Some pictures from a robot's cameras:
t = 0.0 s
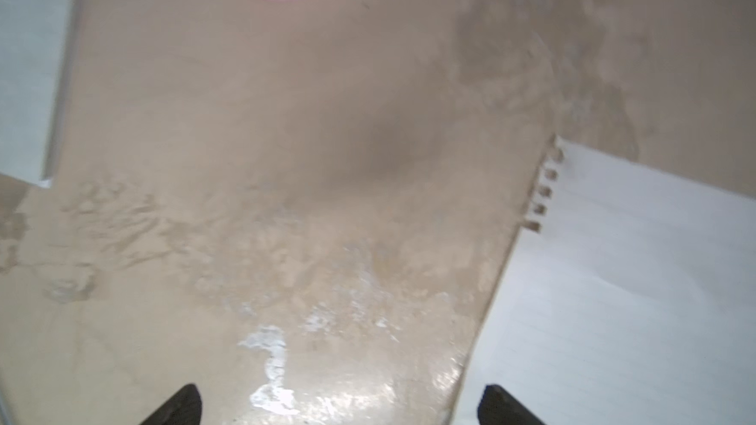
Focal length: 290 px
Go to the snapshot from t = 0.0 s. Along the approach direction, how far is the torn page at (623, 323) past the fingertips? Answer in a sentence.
The axial distance from the jaws to the torn page at (623, 323) is 6.8 cm.
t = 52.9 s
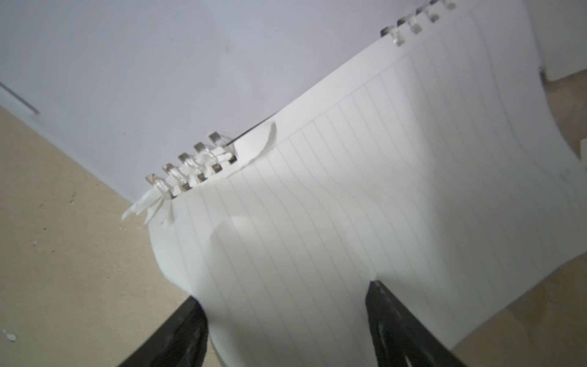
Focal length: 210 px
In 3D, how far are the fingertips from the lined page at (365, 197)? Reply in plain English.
Distance from the fingertips to the lined page at (365, 197): 5.6 cm.
